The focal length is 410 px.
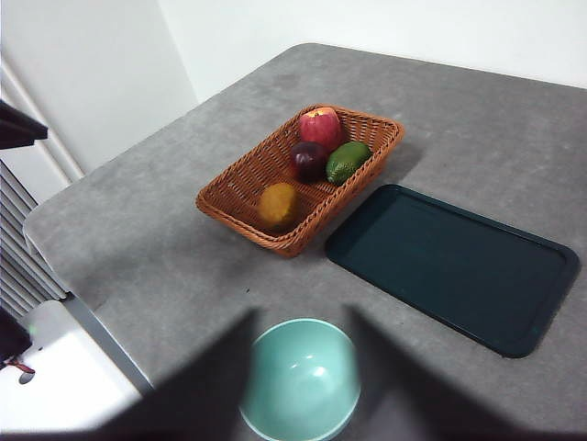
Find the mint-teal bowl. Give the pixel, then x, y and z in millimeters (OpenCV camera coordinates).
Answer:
(300,378), at (0, 166, 431)

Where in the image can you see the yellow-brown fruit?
(278, 204)

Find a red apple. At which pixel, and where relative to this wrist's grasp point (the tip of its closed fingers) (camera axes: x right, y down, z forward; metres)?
(320,126), offset (0.030, -0.174, 0.520)

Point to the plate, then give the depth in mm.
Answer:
[454,266], 497 mm

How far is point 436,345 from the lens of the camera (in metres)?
0.437

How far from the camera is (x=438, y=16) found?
0.797 meters

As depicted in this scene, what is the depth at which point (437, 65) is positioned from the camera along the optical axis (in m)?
0.847

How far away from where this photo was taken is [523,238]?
505 mm

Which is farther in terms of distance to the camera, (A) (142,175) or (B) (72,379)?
(A) (142,175)

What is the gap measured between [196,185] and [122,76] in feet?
2.603

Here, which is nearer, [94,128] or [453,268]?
[453,268]

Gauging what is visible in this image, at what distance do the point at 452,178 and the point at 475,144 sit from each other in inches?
3.51

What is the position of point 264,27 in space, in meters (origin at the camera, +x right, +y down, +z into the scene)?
(-0.096, -0.510, 1.103)

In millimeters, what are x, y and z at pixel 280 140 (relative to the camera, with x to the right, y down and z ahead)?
(-33, -128, 669)

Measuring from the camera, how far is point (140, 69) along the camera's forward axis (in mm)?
1319

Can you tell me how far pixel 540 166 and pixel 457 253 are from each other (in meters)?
0.204

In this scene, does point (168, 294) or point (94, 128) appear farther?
point (94, 128)

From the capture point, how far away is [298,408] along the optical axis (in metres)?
0.412

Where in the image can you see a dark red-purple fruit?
[309, 159]

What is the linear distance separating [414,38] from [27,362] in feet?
2.852

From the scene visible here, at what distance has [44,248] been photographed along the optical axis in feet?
2.228

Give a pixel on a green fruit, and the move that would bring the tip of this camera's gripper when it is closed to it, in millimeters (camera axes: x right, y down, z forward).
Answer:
(348, 161), offset (67, -113, 469)

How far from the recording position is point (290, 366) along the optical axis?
435mm
